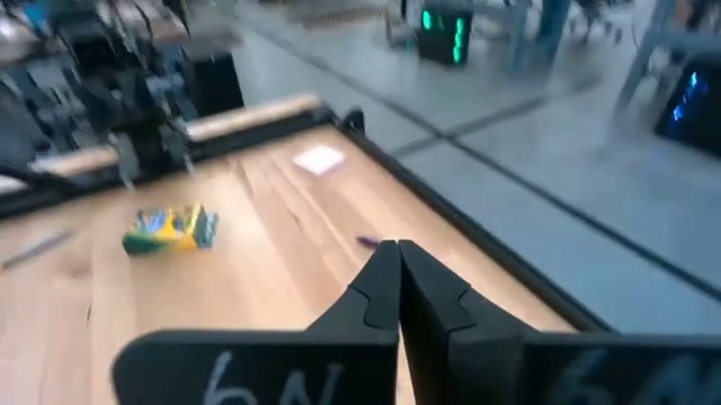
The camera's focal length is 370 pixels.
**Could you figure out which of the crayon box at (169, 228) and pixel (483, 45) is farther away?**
Pixel (483, 45).

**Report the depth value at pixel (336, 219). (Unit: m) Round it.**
Around 0.56 metres.

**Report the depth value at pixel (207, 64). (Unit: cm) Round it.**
Around 168 centimetres.

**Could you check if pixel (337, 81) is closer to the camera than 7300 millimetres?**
Yes.

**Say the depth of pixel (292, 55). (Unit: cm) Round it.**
Around 359 centimetres.

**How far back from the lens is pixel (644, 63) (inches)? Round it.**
Around 93 inches.

